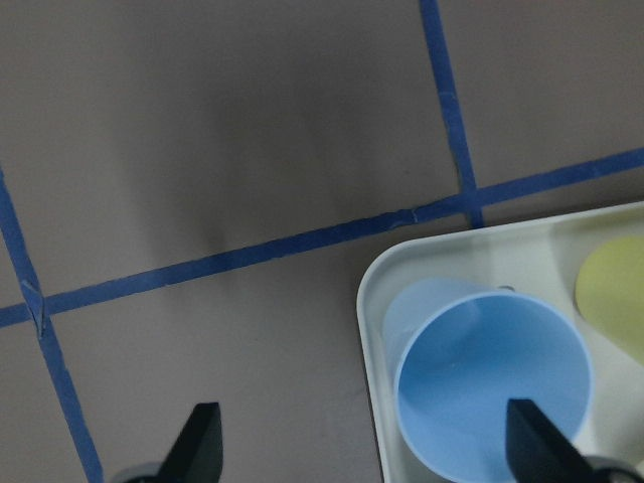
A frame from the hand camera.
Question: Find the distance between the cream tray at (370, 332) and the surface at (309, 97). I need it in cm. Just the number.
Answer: 12.6

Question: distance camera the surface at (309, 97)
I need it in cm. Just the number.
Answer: 23.3

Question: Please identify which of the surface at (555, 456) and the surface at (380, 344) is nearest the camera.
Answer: surface at (555, 456)

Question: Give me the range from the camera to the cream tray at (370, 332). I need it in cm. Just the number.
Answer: 24.9

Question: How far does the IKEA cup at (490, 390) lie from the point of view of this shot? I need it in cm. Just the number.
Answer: 24.2

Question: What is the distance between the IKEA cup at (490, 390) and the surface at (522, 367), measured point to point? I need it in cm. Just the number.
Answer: 2.3

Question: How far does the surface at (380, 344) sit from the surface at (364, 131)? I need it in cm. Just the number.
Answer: 11.3

